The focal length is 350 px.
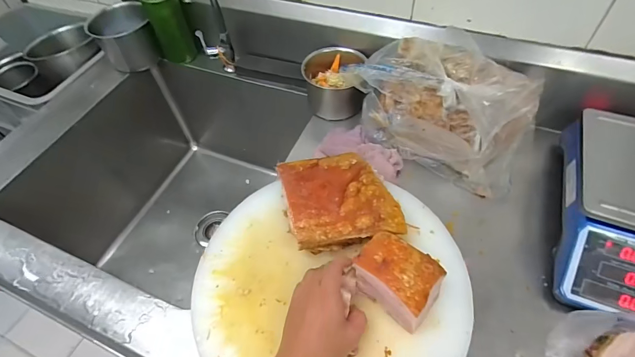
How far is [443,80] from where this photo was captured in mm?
582

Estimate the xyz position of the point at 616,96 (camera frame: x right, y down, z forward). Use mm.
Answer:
(557, -152, 642)

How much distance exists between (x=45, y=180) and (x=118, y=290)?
1.261 ft

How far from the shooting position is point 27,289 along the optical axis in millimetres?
566

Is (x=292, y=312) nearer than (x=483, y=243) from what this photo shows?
Yes

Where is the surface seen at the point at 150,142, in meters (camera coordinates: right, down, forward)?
(-0.568, -0.124, 1.174)

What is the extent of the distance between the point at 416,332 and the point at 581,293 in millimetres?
258

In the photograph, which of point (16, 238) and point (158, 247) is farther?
point (158, 247)

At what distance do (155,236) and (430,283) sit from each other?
88.2cm

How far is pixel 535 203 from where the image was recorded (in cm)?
65.8

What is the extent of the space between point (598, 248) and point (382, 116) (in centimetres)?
36.8

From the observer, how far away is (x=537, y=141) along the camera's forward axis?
28.49 inches

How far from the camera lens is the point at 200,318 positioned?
432 mm

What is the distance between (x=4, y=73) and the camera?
105.4 centimetres

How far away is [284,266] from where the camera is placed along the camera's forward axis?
471mm

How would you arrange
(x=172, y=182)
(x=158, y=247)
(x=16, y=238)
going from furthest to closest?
(x=172, y=182) > (x=158, y=247) > (x=16, y=238)

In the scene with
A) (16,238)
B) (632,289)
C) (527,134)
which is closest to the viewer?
(632,289)

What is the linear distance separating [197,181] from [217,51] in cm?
46.0

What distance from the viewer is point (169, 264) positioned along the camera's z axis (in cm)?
99.8

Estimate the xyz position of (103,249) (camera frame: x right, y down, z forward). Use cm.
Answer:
(-58.2, 19.2, 94.1)

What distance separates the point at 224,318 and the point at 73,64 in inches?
34.88

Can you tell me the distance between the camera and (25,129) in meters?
0.818

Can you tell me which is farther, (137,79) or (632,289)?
(137,79)
